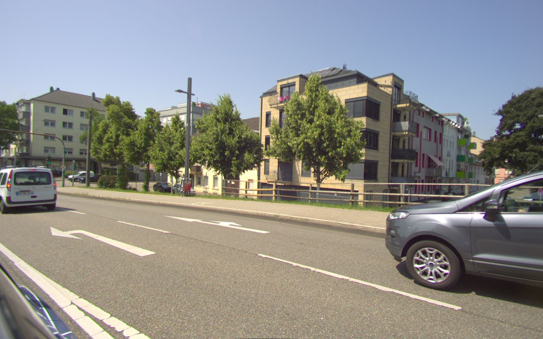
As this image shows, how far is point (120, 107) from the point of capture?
36138 mm

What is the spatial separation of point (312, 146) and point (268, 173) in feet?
61.0

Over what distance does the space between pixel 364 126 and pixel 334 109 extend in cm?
182

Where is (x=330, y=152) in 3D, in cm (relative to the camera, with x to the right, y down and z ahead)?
(301, -74, 1337)

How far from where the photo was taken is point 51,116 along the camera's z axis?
200ft

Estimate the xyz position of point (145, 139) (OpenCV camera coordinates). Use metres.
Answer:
(-13.15, -2.99, 30.52)

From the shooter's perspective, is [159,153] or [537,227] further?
[159,153]

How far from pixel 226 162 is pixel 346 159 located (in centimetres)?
902

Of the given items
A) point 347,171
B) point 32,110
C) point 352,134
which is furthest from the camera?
point 32,110

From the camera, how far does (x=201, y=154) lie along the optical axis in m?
20.2

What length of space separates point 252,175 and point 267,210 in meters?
22.6

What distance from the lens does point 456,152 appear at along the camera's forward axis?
48.1 m

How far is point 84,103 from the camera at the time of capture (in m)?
67.4

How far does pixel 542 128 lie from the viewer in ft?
101

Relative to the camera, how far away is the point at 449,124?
44805 mm

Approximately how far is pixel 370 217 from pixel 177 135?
1998cm

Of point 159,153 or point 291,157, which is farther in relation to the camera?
point 159,153

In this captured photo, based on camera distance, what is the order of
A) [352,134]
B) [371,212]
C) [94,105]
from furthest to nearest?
1. [94,105]
2. [352,134]
3. [371,212]

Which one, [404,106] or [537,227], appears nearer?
[537,227]

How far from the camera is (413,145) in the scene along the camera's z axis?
106 ft

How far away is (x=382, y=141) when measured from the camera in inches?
1051

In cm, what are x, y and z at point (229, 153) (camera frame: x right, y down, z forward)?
(-254, -101, 1898)

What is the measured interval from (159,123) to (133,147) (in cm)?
375
